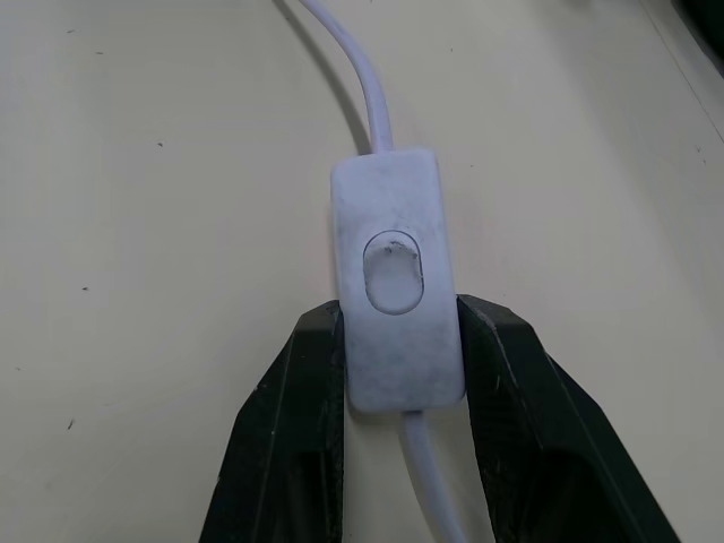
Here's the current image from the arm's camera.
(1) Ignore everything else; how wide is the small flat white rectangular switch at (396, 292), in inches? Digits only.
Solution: 0.9
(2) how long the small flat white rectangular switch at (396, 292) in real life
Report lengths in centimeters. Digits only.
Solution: 5.2
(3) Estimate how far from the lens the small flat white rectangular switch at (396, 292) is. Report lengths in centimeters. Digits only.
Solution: 8.9
